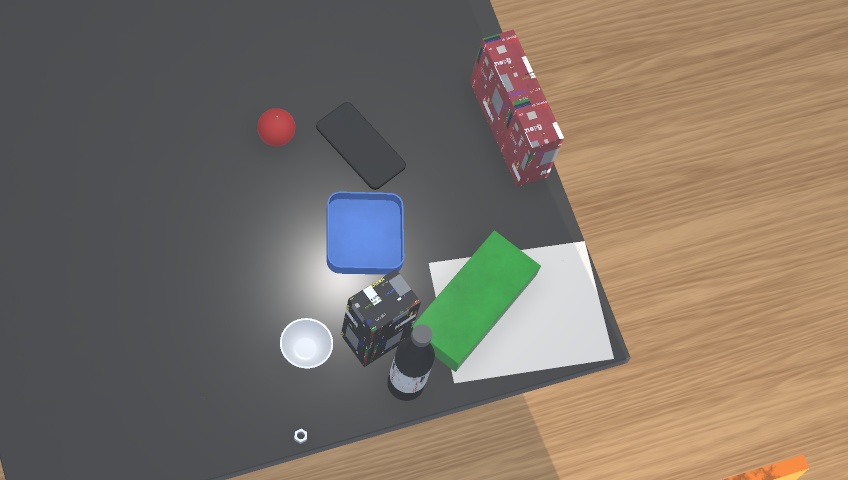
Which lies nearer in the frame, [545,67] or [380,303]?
[380,303]

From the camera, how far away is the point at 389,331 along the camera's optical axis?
8.885 ft

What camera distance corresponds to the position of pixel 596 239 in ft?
11.989

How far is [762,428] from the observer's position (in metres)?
3.531

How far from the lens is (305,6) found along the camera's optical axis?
10.008ft

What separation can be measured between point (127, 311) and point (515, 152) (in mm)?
691

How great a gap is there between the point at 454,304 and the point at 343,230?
23.0cm

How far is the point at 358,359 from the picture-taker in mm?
2804

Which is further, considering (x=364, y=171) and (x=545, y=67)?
(x=545, y=67)

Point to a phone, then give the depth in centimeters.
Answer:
(361, 145), 294.7 centimeters

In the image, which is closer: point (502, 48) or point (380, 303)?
point (380, 303)

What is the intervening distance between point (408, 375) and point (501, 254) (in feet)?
0.991

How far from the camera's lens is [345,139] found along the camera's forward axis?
9.673 ft

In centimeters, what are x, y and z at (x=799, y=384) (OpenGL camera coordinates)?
(77.2, -29.7, -357.9)

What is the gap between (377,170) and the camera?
293.2 centimetres

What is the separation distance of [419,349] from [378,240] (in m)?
0.331

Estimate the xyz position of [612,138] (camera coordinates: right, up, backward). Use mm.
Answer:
(406, 219, -3754)

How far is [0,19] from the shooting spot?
2970 mm
